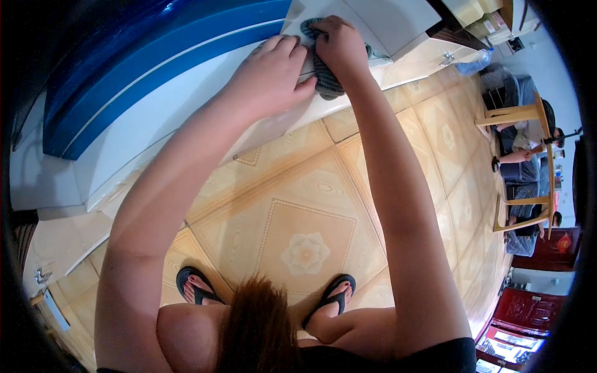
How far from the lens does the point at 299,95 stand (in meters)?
0.214

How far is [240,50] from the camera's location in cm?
20.6

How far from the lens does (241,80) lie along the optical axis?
18.4cm

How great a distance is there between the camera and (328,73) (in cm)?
23.4

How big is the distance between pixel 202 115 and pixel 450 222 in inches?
41.24

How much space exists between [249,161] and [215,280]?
0.348m

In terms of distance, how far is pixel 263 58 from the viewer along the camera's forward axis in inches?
7.46

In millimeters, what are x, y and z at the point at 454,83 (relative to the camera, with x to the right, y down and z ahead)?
(1084, -688, 825)

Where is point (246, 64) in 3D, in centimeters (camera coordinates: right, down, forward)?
(-5.9, -14.2, 19.0)

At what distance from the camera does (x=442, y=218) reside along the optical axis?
0.693 metres

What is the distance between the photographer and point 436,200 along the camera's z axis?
0.701m

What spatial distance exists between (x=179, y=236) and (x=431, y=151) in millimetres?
1019

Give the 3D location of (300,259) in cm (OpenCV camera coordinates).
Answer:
(1.4, 22.1, 53.4)

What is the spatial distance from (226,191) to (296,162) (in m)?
0.208

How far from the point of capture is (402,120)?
670mm

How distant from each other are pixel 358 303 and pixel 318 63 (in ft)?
2.379

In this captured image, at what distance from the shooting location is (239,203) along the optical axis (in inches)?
19.25
